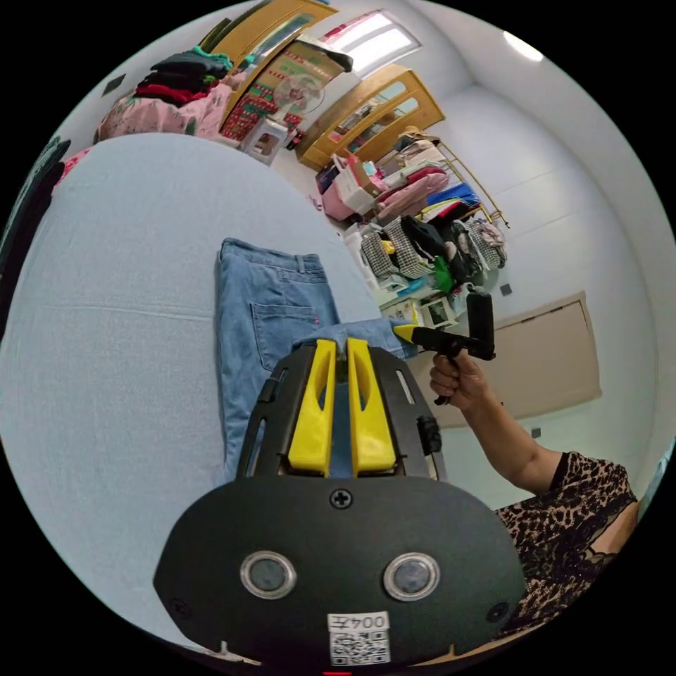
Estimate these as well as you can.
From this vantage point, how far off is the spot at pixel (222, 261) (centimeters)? 30 centimeters
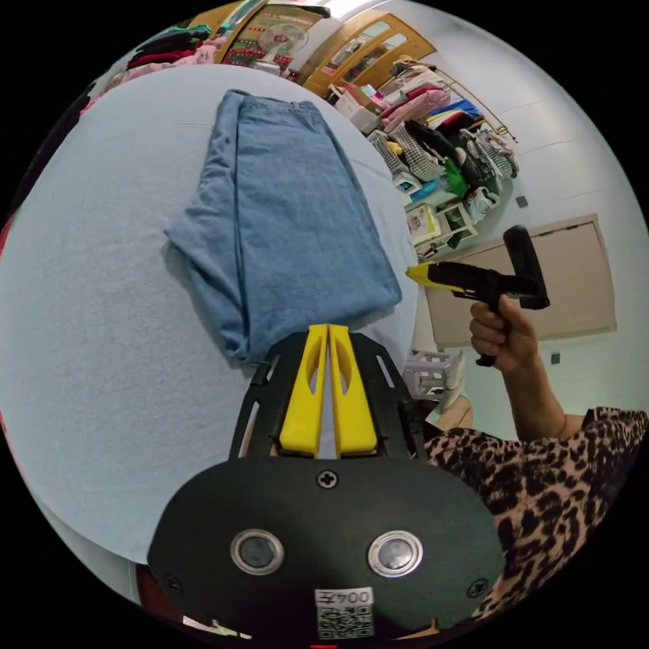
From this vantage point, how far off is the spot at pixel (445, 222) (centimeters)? 130 centimeters
